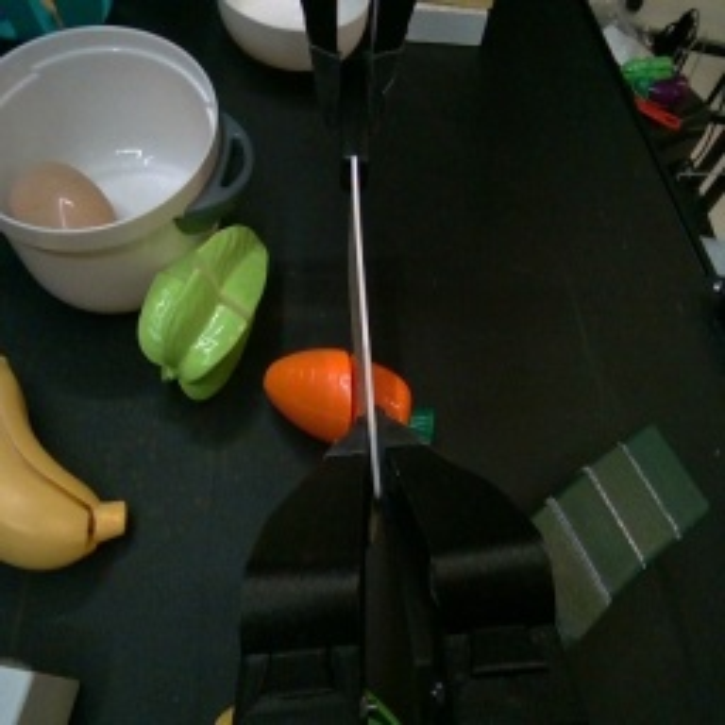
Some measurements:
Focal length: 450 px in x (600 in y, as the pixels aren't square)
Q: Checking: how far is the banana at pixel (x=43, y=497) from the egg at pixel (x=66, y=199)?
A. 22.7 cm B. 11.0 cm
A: B.
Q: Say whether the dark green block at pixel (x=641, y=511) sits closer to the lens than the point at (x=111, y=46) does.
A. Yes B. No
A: A.
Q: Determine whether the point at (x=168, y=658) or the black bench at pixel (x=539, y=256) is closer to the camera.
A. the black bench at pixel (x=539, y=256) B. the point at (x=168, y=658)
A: B.
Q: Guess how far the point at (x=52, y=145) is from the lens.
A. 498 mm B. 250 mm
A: B.
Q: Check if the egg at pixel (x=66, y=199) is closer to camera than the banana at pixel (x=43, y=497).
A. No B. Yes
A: A.
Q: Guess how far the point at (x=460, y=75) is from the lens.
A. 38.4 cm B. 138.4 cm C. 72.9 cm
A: A.
